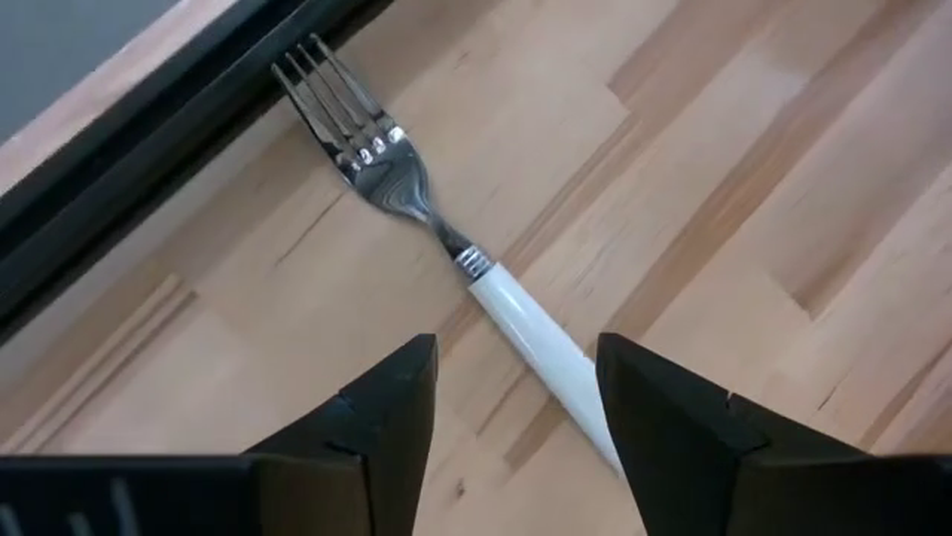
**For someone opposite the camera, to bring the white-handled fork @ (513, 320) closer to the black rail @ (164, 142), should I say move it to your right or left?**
Right.

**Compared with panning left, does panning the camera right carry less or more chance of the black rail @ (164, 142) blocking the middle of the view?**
Less.

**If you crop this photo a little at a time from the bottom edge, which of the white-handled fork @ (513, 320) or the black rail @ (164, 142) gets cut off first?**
The white-handled fork.

